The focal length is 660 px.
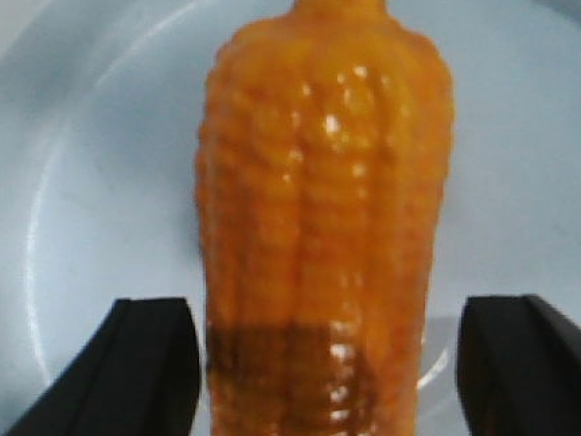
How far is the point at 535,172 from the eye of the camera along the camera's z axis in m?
0.142

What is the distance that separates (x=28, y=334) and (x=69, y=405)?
83 mm

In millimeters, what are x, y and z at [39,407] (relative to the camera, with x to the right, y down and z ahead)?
(-32, 24, 88)

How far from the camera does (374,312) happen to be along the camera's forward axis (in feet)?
0.353

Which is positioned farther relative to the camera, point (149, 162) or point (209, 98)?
point (149, 162)

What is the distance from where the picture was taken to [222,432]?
0.119 metres

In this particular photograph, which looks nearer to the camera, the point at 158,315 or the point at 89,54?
the point at 158,315

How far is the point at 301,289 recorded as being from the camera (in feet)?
0.345

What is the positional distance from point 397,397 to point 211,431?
0.034 m

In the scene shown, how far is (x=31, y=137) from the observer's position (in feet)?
0.499

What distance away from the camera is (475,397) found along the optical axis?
106 millimetres

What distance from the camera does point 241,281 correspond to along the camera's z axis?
4.26 inches

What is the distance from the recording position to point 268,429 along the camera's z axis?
0.373ft

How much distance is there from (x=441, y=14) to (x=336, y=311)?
0.230 ft

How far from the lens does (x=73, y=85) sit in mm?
150

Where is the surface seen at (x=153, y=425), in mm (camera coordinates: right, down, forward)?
(-18, 27, 90)

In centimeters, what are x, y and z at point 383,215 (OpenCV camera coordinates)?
(1.5, 0.0, 10.3)

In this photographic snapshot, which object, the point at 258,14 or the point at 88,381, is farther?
the point at 258,14

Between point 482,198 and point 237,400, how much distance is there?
0.226ft

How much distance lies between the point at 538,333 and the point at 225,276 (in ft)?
0.163

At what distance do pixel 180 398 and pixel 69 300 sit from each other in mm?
67
